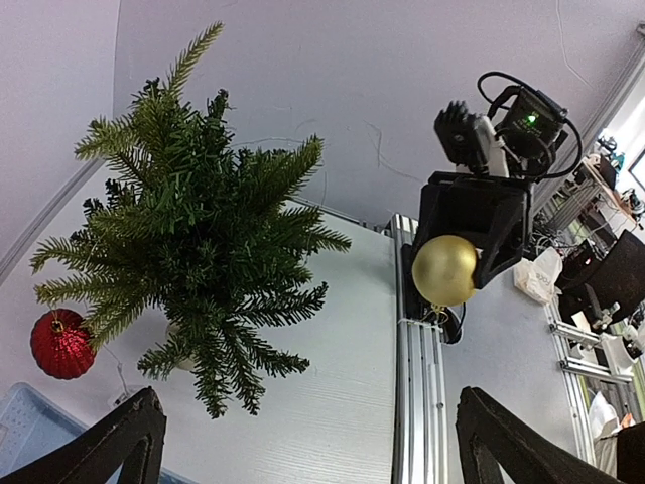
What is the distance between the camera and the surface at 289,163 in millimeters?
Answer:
286 millimetres.
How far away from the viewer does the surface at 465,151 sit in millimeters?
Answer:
250 millimetres.
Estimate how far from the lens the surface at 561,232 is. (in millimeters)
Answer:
2966 millimetres.
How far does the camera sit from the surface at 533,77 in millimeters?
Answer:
550 millimetres.
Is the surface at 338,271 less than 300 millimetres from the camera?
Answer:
No.
